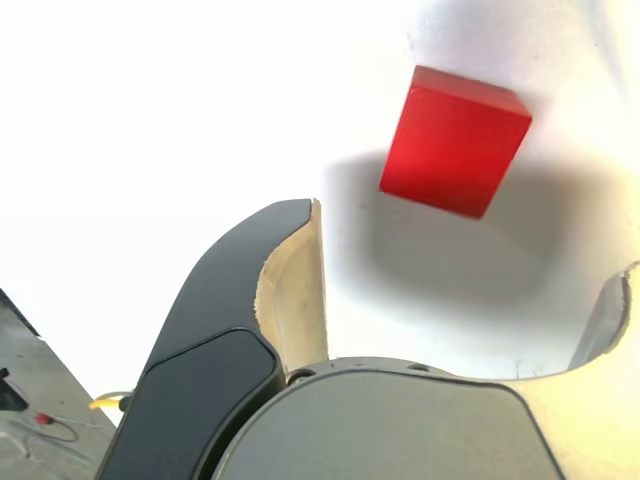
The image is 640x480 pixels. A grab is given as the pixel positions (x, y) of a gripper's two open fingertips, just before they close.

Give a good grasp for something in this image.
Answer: [[371, 110], [523, 151]]

